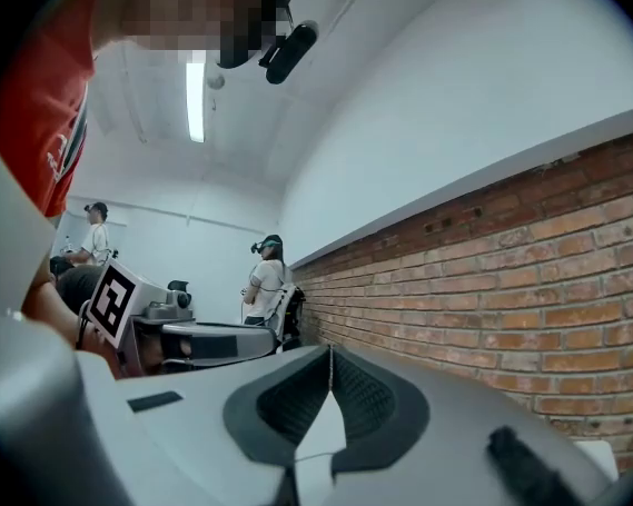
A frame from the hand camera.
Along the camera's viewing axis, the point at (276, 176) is 10.1 ft out.
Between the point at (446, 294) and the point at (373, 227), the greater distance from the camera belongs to the point at (373, 227).
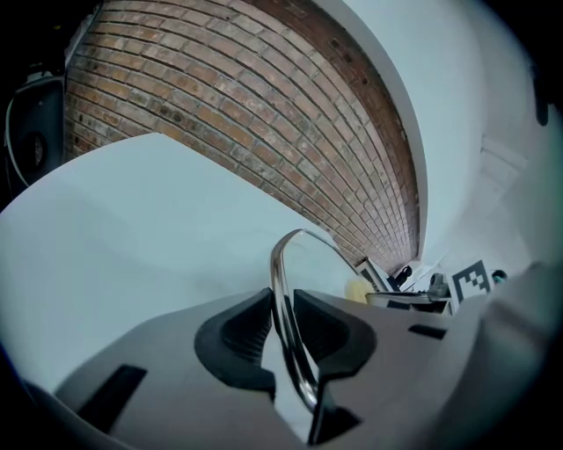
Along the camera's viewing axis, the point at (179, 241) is 0.5 ft out.
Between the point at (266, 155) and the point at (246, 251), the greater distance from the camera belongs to the point at (266, 155).
